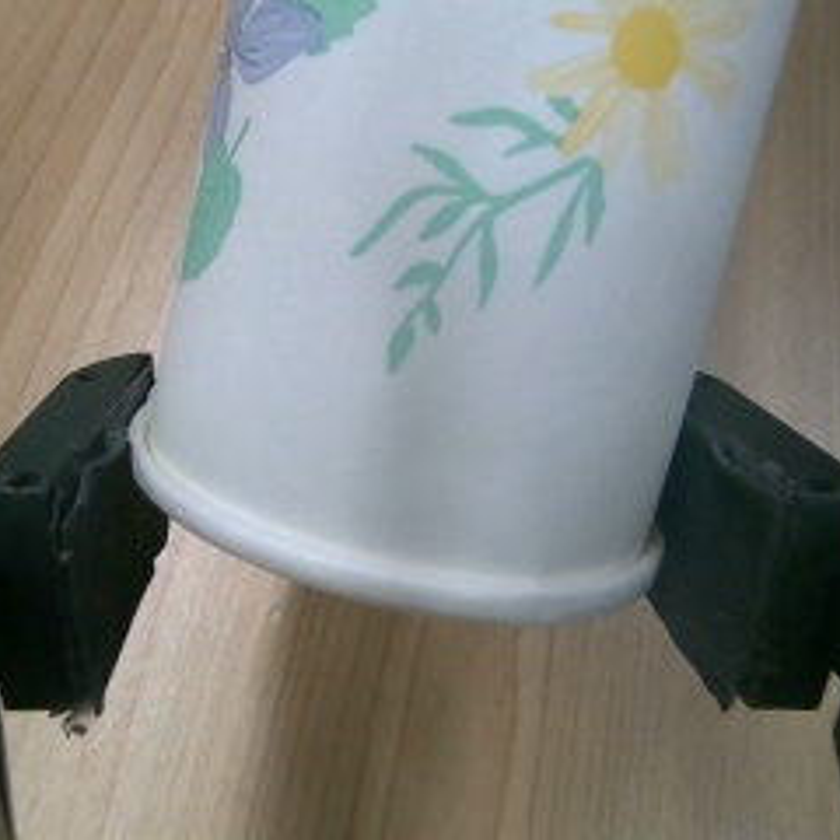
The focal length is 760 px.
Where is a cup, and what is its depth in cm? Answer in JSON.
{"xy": [477, 173], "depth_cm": 6.1}
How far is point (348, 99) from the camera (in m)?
0.061
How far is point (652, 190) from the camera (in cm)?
6.3
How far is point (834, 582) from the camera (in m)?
0.070
